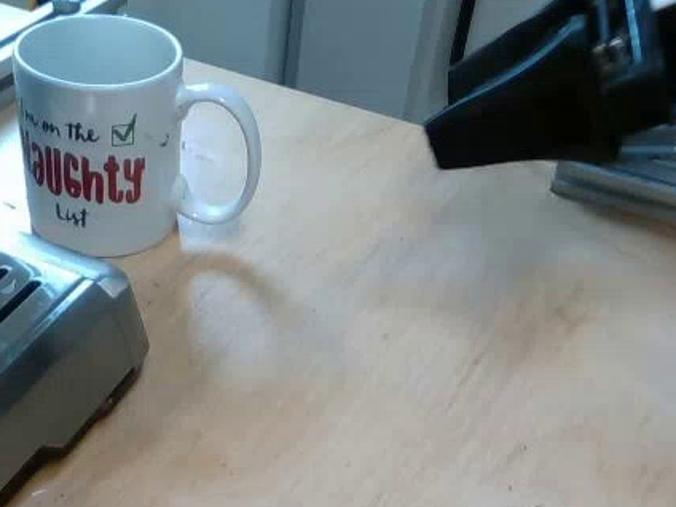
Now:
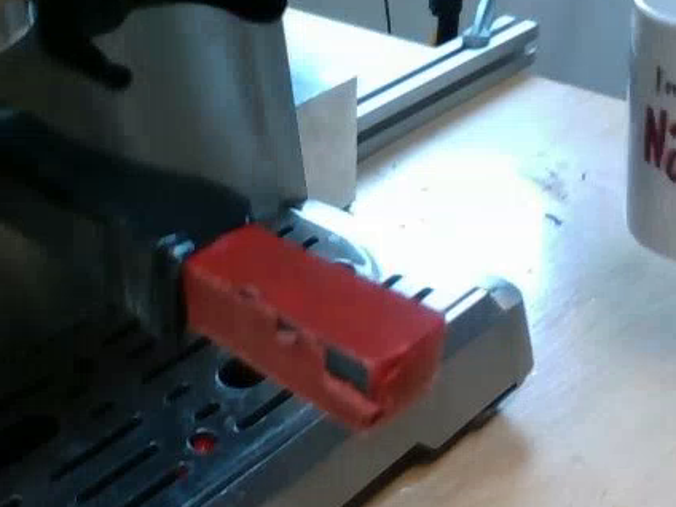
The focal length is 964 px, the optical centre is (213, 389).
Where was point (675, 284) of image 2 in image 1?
[271, 250]
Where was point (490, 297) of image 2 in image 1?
[96, 286]
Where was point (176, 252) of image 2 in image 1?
out of view
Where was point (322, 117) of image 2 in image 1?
out of view
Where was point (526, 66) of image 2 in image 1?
hidden
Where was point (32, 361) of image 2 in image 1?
out of view
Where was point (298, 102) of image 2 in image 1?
out of view
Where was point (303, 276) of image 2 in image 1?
out of view
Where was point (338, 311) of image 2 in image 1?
out of view
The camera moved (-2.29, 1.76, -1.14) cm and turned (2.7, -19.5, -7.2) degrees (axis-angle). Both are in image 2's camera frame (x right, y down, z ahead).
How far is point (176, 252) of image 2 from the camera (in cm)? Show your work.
Match in image 1: out of view, so can't triangulate
Depth by eye ~ 17.5 cm
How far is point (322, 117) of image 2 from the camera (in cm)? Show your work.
Match in image 1: out of view, so can't triangulate
Depth by eye ~ 51.3 cm
